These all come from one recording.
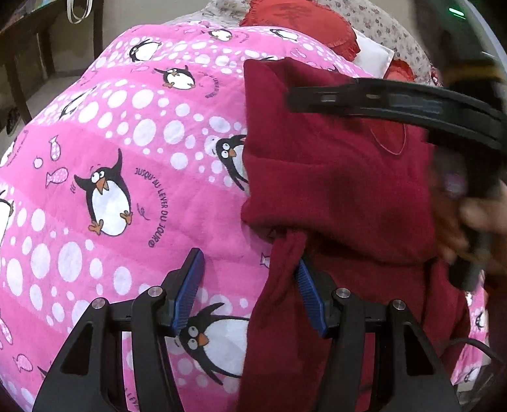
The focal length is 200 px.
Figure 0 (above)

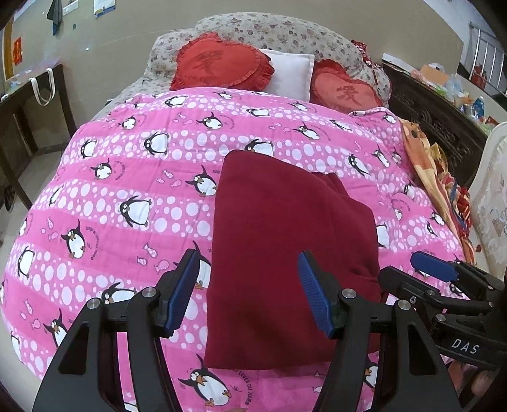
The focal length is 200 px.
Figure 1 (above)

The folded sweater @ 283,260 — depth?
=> 19.0cm
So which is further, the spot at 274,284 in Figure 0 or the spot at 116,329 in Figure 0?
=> The spot at 274,284 in Figure 0
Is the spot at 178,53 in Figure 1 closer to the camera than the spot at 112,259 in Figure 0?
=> No
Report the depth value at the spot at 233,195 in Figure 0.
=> 14.4cm
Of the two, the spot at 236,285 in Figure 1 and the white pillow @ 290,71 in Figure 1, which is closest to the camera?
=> The spot at 236,285 in Figure 1
